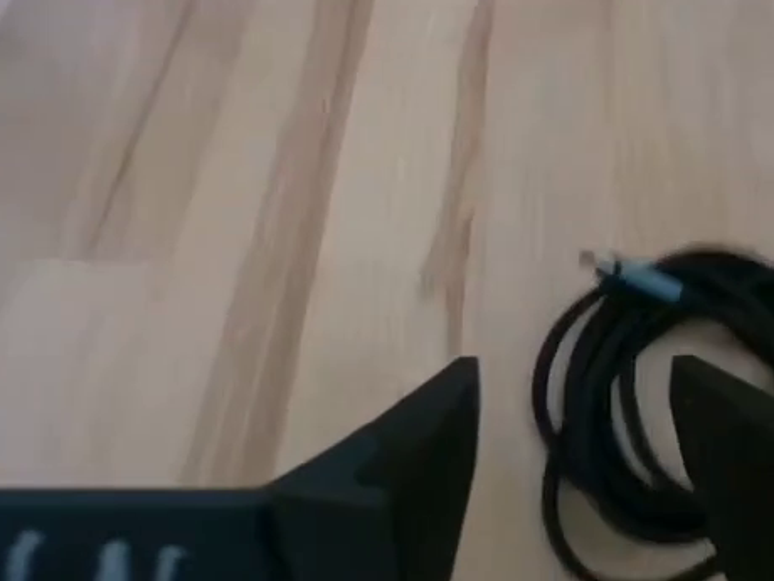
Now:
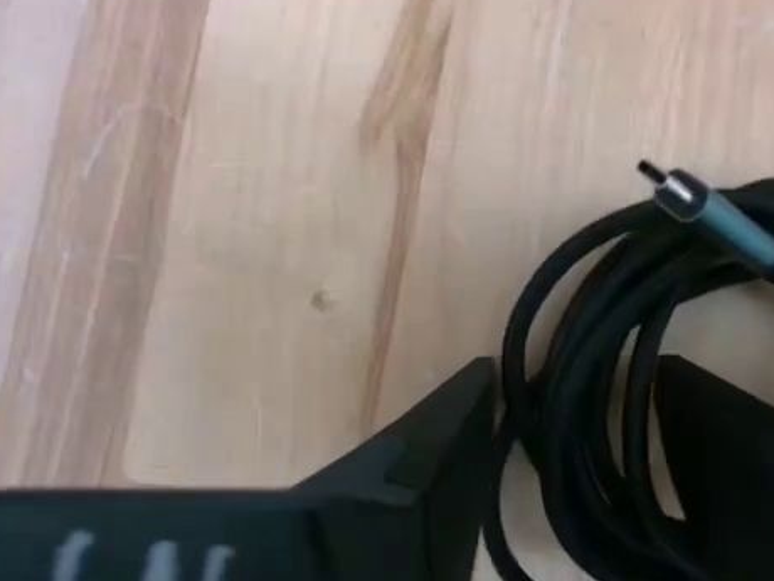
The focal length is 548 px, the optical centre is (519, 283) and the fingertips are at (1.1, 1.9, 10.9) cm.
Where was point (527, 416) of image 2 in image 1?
[564, 457]
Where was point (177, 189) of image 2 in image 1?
[304, 335]
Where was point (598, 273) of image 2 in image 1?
[584, 334]
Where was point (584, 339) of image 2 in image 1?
[584, 376]
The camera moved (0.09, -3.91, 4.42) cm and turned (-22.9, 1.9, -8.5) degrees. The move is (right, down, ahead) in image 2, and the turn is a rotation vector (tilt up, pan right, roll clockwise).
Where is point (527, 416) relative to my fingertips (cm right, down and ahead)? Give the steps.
Match in image 1: (564, 457)
Lens distortion: small
Without the rotation = (564, 457) rotated by (22.9, -1.9, 8.5) degrees = (535, 236)
Disparity in y = 236 - 416 = -180 px
Pixels from centre = 236 - 283 = -47 px
Depth = (focal length × move down - pixels from centre × move ahead) / disparity = (548 × (-3.91) - (-47) × 4.42) / (-180) = (-2142.68 - (-207.74)) / (-180) = -1934.94 / (-180) = 10.7 cm
Right of the camera = (x - centre x) × depth / focal length = (527 - 519) × 10.7 / 548 = 0.2 cm
Down from the camera = (y - centre y) × depth / focal length = (416 - 283) × 10.7 / 548 = 2.6 cm
Offset = (right, down, depth) - fingertips = (0.2, 2.6, 10.7) - (1.1, 1.9, 10.9) = (-0.9, 0.7, -0.2) cm
Would the fingertips close on that exact spot? yes
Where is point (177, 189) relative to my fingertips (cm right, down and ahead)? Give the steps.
Match in image 1: (304, 335)
Lens distortion: small
Without the rotation = (304, 335) rotated by (22.9, -1.9, 8.5) degrees = (281, 73)
Disparity in y = 73 - 189 = -116 px
Pixels from centre = 73 - 283 = -210 px
Depth = (focal length × move down - pixels from centre × move ahead) / disparity = (548 × (-3.91) - (-210) × 4.42) / (-116) = (-2142.68 - (-928.2)) / (-116) = -1214.48 / (-116) = 10.5 cm
Right of the camera = (x - centre x) × depth / focal length = (177 - 519) × 10.5 / 548 = -6.6 cm
Down from the camera = (y - centre y) × depth / focal length = (189 - 283) × 10.5 / 548 = -1.8 cm
Offset = (right, down, depth) - fingertips = (-6.6, -1.8, 10.5) - (1.1, 1.9, 10.9) = (-7.7, -3.7, -0.4) cm
Would the fingertips close on that exact spot? no
